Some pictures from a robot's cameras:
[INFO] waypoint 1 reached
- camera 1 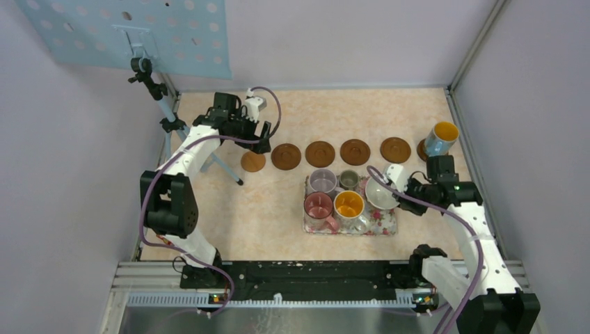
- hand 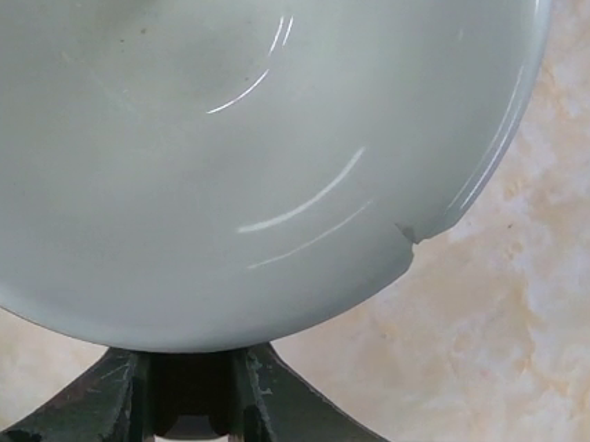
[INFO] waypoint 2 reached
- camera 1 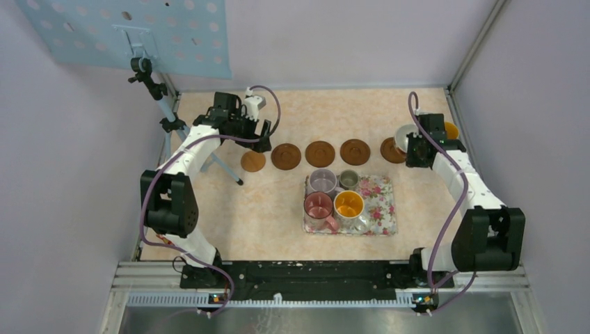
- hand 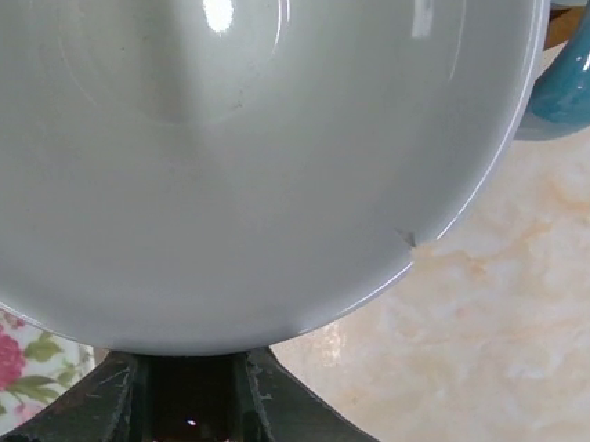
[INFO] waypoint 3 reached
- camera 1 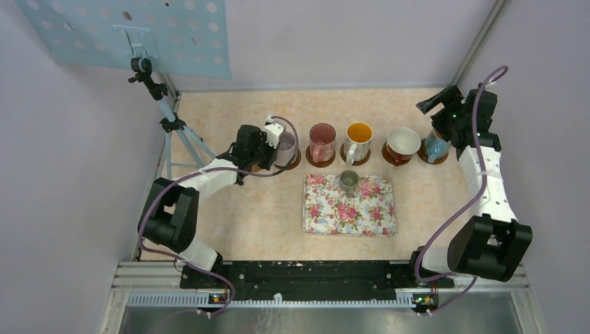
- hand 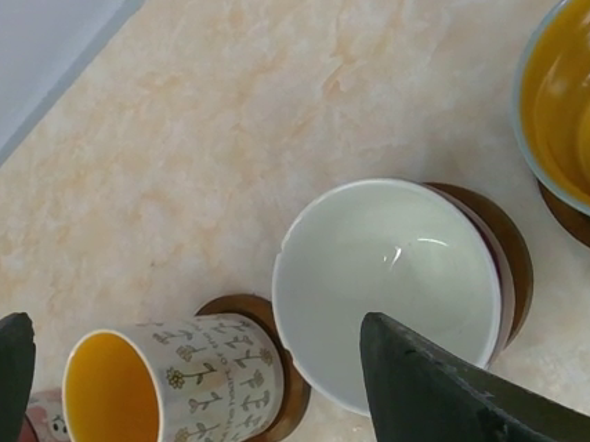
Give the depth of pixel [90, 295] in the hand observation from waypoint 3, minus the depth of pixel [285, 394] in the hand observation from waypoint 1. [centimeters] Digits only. 43.5
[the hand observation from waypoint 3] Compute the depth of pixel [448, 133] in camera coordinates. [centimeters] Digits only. 36.1
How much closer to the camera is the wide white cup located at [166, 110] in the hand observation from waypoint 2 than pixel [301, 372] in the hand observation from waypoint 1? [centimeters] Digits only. 13.9
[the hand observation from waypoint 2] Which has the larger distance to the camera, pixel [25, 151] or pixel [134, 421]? pixel [25, 151]
